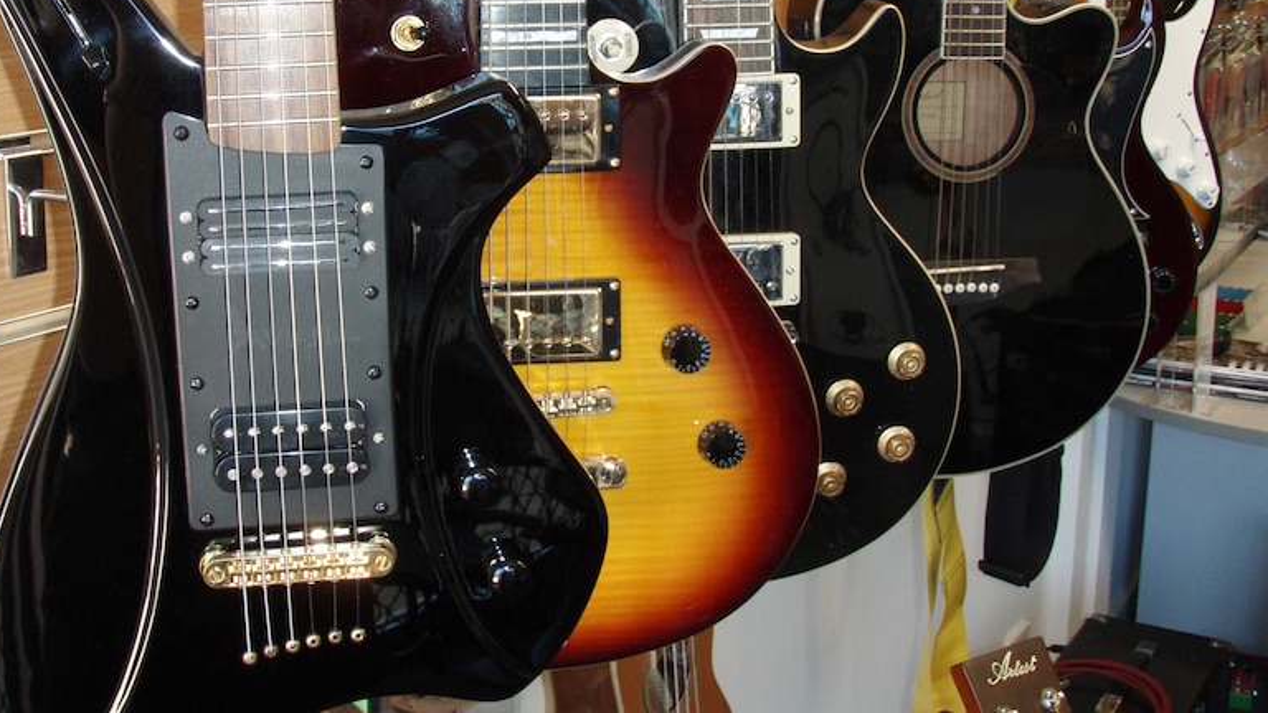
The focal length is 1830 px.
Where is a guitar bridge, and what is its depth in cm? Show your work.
Location: (296, 563)
Opposite edges: (200, 568), (397, 557)
Span in pixels = √((397 − 200)² + (568 − 557)²) = 197 px
Real span ≈ 9.8 cm
Distance = focal length × real span / span in pixels = 1830 × 9.8 / 197 = 91.0 cm
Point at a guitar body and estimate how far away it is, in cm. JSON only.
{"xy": [652, 304], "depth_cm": 104.4}
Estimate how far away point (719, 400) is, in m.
1.054
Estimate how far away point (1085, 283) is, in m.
1.271
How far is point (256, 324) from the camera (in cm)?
89.8
